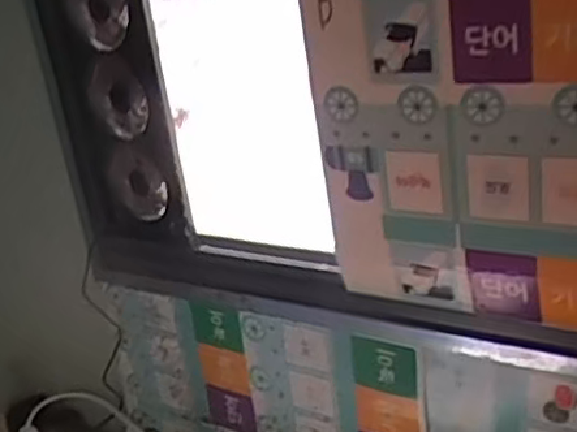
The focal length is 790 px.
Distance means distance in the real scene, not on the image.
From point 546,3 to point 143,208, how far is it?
56.8 centimetres

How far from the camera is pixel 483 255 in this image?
2.434 ft

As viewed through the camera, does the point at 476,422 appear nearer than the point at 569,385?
No

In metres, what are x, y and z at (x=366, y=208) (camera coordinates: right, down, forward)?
(0.077, -0.007, 0.776)

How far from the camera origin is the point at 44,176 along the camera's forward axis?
1.063 m

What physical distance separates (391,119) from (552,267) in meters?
0.197

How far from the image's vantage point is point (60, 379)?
1.251 metres

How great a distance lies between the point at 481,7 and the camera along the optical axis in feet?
1.930

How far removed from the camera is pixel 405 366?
0.874m

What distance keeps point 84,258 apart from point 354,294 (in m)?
0.418

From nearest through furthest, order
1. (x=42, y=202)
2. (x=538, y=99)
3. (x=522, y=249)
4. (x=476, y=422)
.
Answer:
1. (x=538, y=99)
2. (x=522, y=249)
3. (x=476, y=422)
4. (x=42, y=202)

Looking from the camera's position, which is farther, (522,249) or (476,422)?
(476,422)

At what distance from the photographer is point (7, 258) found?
117.4 centimetres

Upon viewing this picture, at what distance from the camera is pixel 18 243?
1.148 meters

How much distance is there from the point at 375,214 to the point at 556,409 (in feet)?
0.895

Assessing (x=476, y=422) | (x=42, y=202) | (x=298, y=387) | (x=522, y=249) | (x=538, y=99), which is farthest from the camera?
(x=42, y=202)

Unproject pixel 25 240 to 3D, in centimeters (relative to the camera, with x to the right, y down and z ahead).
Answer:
(-38.3, 3.5, 113.7)

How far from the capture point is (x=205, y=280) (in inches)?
38.12

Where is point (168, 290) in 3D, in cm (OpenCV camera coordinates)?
(-15.5, 9.7, 101.1)

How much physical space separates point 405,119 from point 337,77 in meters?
0.071

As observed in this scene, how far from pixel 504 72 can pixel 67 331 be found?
0.794 meters

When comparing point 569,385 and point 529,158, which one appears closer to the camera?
point 529,158

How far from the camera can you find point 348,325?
882 mm
